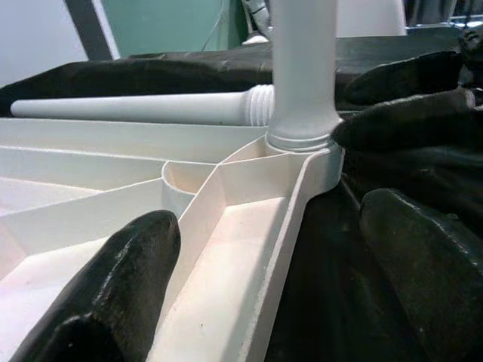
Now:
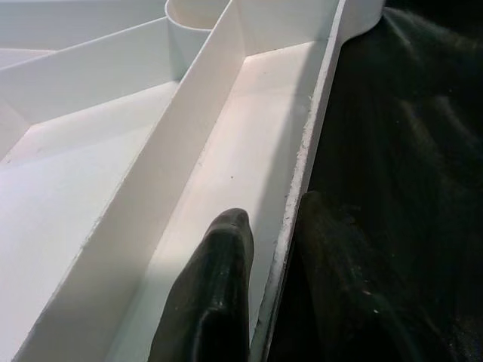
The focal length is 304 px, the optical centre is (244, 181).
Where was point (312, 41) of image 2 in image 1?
[282, 197]
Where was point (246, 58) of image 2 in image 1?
[226, 208]
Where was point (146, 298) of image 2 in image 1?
out of view
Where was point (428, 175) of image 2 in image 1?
[367, 329]
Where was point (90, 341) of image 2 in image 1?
out of view
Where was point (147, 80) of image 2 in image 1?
hidden
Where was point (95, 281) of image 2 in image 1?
out of view
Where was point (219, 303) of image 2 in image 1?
on the gripper
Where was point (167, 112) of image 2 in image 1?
hidden
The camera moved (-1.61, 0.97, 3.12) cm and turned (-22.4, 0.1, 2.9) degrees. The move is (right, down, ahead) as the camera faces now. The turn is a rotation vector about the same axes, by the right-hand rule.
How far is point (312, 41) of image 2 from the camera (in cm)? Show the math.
Same point in image 1: (282, 197)
Lens distortion: small
With the camera's turn undone = (282, 197) rotated by (22.4, -0.1, -2.9) degrees = (281, 72)
Parallax in x = 281 - 312 = -31 px
Pixels from centre = 281 - 244 = 37 px
Depth = (focal length × move right - pixels from centre × move ahead) / parallax = (304 × (-1.61) - 37 × 3.12) / (-31) = (-489.44 - 115.44) / (-31) = -604.88 / (-31) = 19.5 cm
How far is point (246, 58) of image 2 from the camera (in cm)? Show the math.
Same point in image 1: (226, 208)
Lens distortion: small
With the camera's turn undone = (226, 208) rotated by (22.4, -0.1, -2.9) degrees = (223, 87)
Parallax in y = 87 - 58 = 29 px
Pixels from centre = 87 - 181 = -94 px
Depth = (focal length × move down - pixels from centre × move ahead) / parallax = (304 × 0.97 - (-94) × 3.12) / 29 = (294.88 - (-293.28)) / 29 = 588.16 / 29 = 20.3 cm
